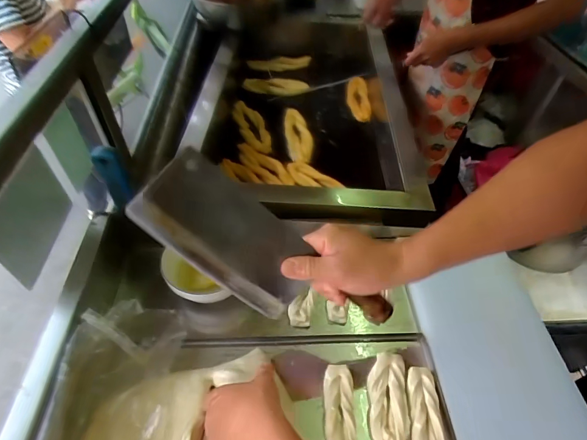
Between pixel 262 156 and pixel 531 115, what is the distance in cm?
130.6

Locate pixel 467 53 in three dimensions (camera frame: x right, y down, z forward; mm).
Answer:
(484, -463, 1000)

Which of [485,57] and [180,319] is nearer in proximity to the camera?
[180,319]

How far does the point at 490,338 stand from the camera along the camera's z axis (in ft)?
1.880

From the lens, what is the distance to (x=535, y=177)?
1.138 ft

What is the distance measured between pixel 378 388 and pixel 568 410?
0.297m

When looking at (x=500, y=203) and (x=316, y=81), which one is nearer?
(x=500, y=203)

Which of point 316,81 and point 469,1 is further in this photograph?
point 316,81

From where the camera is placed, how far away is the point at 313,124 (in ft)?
3.713

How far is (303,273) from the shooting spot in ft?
1.205

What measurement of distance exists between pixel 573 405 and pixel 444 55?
2.809 ft

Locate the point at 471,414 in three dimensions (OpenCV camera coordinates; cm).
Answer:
(26.9, 29.3, 54.3)

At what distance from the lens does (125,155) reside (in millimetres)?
787

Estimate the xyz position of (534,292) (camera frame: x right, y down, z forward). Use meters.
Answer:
(0.712, 0.215, 1.064)

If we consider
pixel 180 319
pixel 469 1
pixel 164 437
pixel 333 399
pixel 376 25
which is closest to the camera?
pixel 164 437

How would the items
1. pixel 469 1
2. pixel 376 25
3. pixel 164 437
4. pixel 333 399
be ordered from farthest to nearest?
pixel 376 25
pixel 469 1
pixel 333 399
pixel 164 437

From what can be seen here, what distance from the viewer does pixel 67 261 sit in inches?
71.50

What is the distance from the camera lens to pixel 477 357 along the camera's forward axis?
0.570 meters

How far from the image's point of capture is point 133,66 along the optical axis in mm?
2364

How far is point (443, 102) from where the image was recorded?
1107 millimetres

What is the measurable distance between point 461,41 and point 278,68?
65.7cm

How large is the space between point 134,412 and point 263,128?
877 millimetres

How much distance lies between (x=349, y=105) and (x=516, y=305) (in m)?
0.849
